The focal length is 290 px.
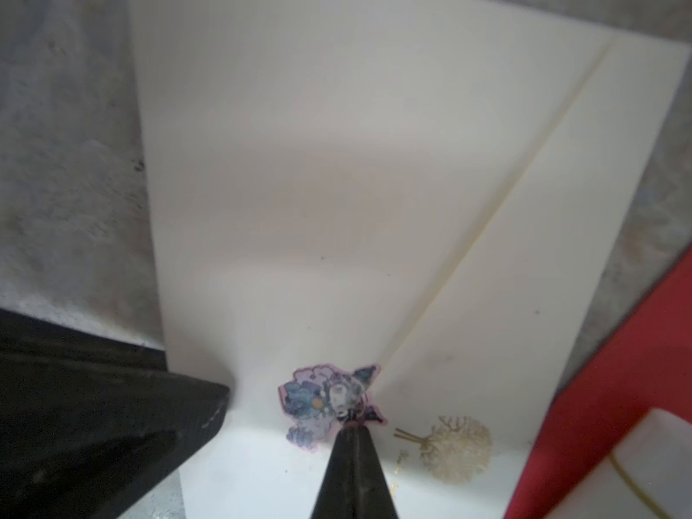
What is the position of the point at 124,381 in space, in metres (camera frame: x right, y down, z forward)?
(-0.048, 0.025, 0.061)

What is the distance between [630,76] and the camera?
0.211ft

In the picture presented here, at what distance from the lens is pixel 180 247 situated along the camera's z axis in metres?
0.088

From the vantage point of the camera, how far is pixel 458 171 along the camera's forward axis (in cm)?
7.2

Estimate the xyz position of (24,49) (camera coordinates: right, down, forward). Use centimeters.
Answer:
(-8.9, -5.4, 8.5)

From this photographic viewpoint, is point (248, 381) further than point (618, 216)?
Yes

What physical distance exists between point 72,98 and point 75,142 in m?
0.011

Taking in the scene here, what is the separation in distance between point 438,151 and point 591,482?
95 millimetres

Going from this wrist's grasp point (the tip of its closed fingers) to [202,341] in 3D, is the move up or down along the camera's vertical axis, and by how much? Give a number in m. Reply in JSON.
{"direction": "up", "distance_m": 0.032}

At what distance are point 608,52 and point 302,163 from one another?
0.230 feet

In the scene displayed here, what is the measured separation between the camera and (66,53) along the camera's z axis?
8.4 centimetres

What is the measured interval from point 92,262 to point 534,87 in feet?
0.438

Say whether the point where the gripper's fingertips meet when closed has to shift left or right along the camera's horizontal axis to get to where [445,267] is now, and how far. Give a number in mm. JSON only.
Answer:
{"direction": "right", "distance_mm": 27}

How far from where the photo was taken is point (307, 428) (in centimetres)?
9.2

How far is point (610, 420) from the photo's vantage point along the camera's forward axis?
0.253ft

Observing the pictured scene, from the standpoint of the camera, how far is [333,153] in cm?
7.6

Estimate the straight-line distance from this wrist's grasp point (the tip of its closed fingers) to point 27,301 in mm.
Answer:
122

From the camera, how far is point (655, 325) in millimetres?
71

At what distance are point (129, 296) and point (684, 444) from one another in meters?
0.163

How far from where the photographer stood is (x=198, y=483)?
0.106 m

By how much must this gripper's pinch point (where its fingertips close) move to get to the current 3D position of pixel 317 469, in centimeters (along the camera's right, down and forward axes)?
(-0.9, 1.0, 0.4)

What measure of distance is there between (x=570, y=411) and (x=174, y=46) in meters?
0.140

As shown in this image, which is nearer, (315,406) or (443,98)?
(443,98)

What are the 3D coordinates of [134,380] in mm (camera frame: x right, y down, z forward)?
(-47, 25, 64)
